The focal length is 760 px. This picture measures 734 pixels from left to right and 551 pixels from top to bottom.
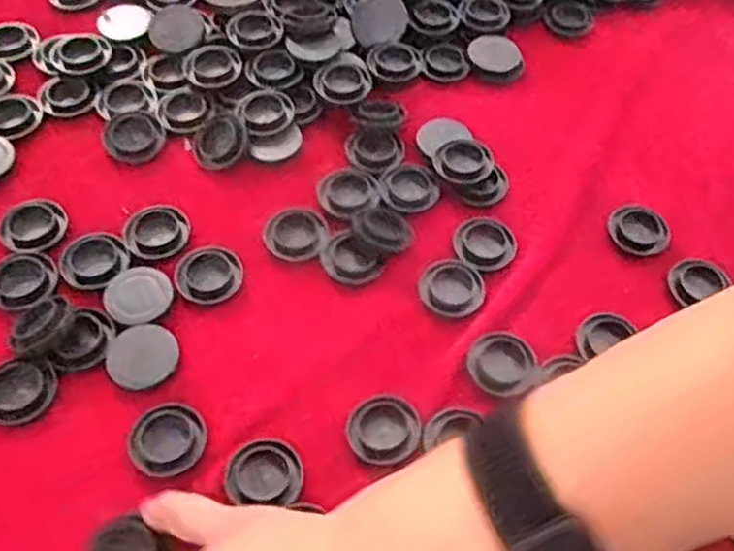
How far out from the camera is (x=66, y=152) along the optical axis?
1.435ft

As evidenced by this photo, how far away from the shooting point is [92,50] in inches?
18.52

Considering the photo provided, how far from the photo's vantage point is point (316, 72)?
46.0 cm

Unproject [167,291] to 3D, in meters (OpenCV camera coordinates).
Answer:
(-0.100, 0.008, 0.389)

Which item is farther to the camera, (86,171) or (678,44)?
(678,44)

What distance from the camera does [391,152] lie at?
0.439 metres

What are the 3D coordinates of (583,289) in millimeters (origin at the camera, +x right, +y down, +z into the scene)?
(114, 7, 399)

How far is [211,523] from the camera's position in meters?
0.293

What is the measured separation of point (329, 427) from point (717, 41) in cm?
37.2

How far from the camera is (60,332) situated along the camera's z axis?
372 millimetres

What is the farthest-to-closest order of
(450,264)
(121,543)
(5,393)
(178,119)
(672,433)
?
(178,119) → (450,264) → (5,393) → (121,543) → (672,433)

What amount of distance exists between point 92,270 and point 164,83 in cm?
13.2

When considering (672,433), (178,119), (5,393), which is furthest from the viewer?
(178,119)

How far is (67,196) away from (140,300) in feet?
0.266

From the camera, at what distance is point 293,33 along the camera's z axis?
0.471 metres

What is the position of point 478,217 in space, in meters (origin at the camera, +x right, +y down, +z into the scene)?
(0.061, -0.032, 0.416)

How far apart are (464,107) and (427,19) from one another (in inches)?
2.93

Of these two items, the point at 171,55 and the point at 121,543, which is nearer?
the point at 121,543

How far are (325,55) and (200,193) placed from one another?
0.391 ft

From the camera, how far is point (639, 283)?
0.402 meters

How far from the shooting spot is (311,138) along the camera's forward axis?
443 mm

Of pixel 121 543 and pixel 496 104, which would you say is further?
pixel 496 104

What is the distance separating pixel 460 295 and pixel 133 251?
170mm
